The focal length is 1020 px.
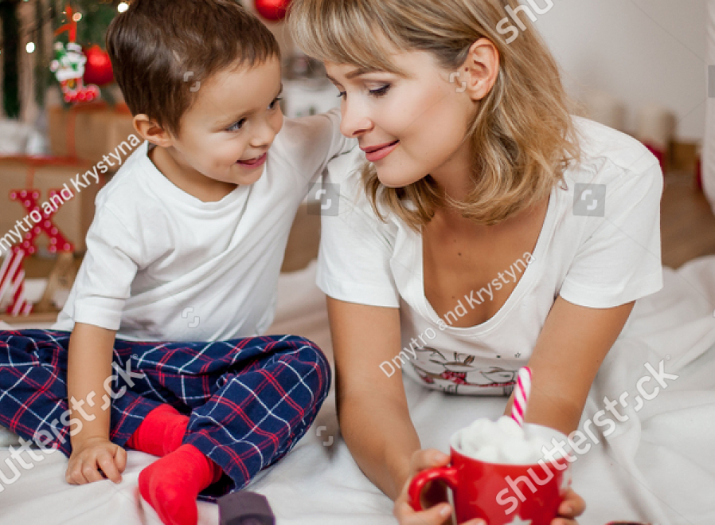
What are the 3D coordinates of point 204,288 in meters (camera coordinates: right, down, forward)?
(-0.18, 0.03, 1.19)

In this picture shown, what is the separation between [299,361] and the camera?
1112 millimetres

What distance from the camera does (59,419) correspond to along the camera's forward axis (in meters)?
1.11

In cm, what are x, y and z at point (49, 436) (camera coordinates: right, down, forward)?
(-33, 19, 111)

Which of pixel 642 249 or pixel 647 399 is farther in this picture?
pixel 647 399

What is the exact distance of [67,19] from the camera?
184cm

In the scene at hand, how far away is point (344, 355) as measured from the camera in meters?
1.08

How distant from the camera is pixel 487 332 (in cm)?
108

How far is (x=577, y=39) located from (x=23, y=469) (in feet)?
7.41

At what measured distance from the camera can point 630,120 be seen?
294cm

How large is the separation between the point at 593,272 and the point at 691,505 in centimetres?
25

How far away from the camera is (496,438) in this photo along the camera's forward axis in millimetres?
785

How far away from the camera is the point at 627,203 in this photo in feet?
3.37

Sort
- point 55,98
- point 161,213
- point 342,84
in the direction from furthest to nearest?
point 55,98 > point 161,213 > point 342,84

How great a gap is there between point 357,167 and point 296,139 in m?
0.15

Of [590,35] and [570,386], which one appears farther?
[590,35]

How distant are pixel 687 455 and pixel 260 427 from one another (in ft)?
1.52

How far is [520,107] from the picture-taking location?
3.25 feet

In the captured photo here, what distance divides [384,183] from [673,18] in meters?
2.07

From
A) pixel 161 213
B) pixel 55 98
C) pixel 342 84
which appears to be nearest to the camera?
pixel 342 84

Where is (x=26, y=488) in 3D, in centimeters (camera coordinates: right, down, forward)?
(-33, 22, 101)

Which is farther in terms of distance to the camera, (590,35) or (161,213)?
(590,35)

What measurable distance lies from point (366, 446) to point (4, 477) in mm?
374
